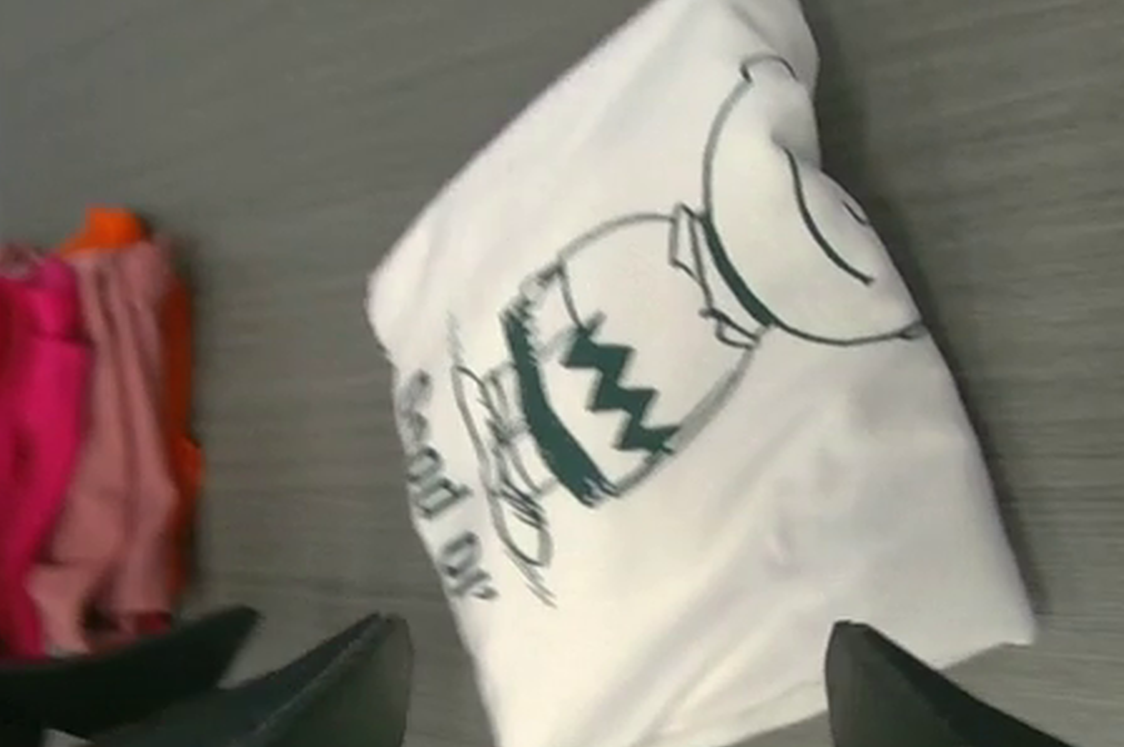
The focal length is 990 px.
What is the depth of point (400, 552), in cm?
45.5
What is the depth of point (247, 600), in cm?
51.9
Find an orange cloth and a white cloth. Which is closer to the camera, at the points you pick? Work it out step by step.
Orange cloth: pixel (111, 229), depth ~ 53.4 cm
White cloth: pixel (691, 449), depth ~ 31.8 cm
Comparison: 31.8 < 53.4
Closer to the camera: white cloth
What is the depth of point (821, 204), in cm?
28.9
